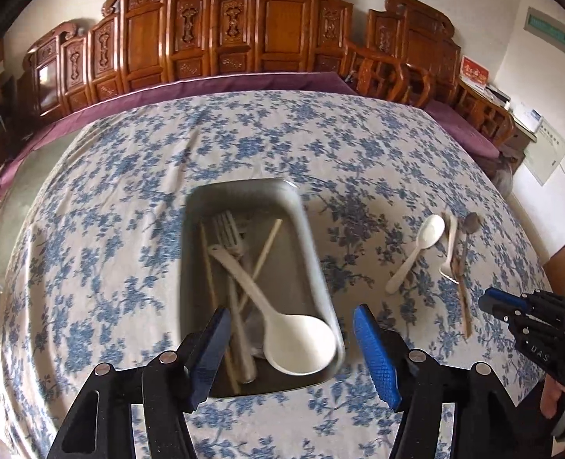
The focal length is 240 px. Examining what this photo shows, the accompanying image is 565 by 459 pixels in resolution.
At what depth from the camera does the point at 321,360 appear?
163 millimetres

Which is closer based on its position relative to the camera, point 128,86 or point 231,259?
point 231,259

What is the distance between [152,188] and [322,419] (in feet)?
1.195

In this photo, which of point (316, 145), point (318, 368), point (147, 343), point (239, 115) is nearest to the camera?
point (318, 368)

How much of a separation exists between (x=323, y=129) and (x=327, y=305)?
0.378 metres

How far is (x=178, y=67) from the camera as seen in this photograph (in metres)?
0.935

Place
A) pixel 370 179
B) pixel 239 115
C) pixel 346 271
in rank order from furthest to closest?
pixel 239 115 > pixel 370 179 > pixel 346 271

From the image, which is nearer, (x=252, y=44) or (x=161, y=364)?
(x=161, y=364)

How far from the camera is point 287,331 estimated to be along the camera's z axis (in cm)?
19.1

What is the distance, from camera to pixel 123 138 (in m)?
0.418

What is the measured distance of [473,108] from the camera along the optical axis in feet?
3.228

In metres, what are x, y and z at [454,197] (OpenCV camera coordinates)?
(0.323, -0.068, 0.370)

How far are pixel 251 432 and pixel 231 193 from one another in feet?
0.808

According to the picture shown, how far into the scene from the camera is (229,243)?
261mm

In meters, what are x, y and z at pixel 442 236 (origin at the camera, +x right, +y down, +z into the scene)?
(0.240, 0.006, 0.306)

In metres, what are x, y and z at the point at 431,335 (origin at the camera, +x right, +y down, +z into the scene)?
(0.169, 0.118, 0.215)

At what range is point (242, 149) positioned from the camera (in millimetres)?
389

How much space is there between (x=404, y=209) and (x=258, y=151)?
0.250m

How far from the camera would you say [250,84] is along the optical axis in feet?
2.911

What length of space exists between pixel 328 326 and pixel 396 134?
48.0 centimetres

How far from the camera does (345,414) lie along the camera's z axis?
6.58 inches

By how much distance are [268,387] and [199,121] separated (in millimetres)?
478

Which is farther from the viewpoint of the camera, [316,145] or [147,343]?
[316,145]
